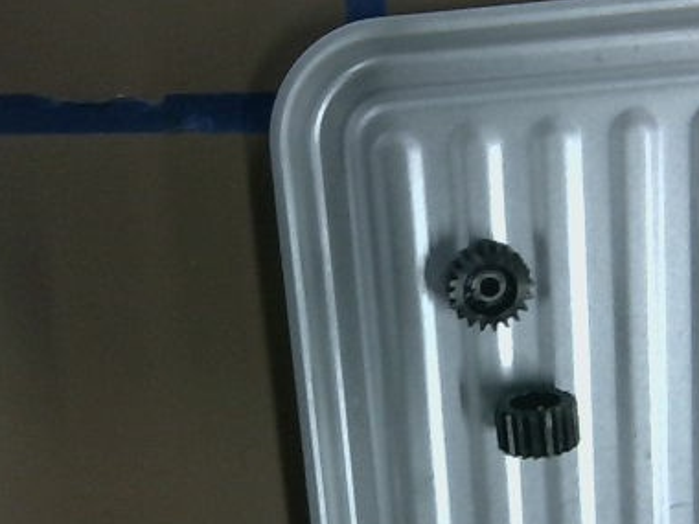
Question: How far apart, point to point, are the spot at pixel (186, 250) and the spot at pixel (427, 159) (cm)?
Answer: Approximately 6.8 centimetres.

Question: How far do you reckon the spot at pixel (661, 473) is from the spot at pixel (267, 523) (cm)?
Answer: Approximately 11.1 centimetres.

Question: Is the separation between the spot at pixel (427, 159) and the camera under 32 centimetres?
Answer: Yes.

Question: how far away is the spot at pixel (267, 523) from the camera in this shot
Use cm.
Answer: Approximately 24.2 centimetres.

Question: Is the spot at pixel (186, 250) more distant from the camera than 30 centimetres?
Answer: No.

Question: Where along the depth axis is the spot at pixel (661, 473), counting from the camera (cm)?
Answer: Approximately 22.5 centimetres.

Question: Report the depth value at the spot at pixel (549, 385). Use cm.
Answer: Approximately 22.5 centimetres.

